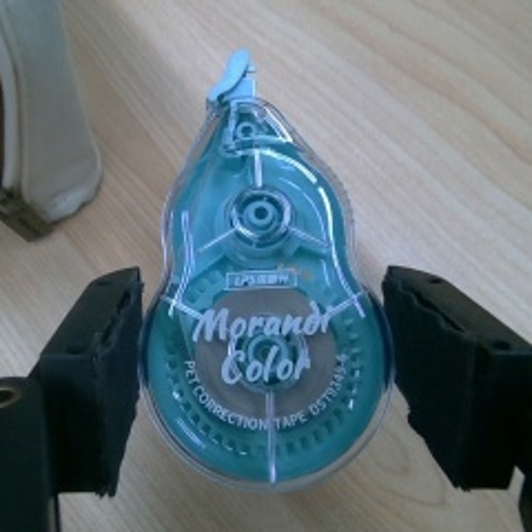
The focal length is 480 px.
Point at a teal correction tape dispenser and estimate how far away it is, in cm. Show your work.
Location: (264, 362)
Edge pixels: (245, 488), (304, 143)
Span in pixels = sqrt((304 - 245)^2 + (488 - 143)^2) = 350 px
Actual span: about 6.3 cm
Distance = focal length * actual span / span in pixels = 480 * 6.3 / 350 = 8.6 cm
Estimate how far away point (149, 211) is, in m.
0.170
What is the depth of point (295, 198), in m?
0.089
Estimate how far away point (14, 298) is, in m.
0.161
